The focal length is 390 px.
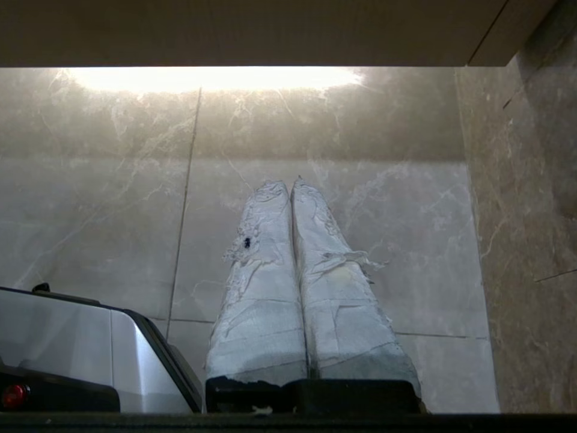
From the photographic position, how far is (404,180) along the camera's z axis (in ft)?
2.52

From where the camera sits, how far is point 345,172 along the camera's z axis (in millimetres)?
771

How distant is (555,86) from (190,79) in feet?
2.17

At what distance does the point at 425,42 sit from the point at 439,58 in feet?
0.14

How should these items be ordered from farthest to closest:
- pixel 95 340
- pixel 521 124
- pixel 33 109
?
pixel 33 109 → pixel 521 124 → pixel 95 340

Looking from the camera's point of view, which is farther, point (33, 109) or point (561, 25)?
point (33, 109)

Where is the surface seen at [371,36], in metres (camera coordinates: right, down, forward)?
(0.117, -0.257, 0.567)

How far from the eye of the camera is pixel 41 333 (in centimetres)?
43.9

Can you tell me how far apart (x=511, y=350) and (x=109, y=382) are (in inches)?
22.56

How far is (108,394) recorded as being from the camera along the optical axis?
0.42 m

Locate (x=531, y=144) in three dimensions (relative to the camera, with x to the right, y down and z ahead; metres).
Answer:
(0.347, -0.104, 0.583)

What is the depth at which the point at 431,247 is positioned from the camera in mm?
717

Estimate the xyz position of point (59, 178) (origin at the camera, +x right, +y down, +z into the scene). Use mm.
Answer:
(-474, -78, 764)

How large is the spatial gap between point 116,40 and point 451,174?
63.5 cm

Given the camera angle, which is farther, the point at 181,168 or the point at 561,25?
the point at 181,168

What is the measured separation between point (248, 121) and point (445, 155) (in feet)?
1.31

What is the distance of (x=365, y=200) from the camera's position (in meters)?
0.75

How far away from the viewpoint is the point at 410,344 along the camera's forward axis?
65.9 centimetres

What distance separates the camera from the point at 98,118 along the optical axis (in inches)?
32.01

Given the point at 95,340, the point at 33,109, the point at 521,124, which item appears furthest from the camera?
the point at 33,109

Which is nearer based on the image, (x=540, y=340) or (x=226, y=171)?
(x=540, y=340)

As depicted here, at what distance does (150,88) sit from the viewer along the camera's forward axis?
2.748 ft

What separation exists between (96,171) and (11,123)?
0.25m
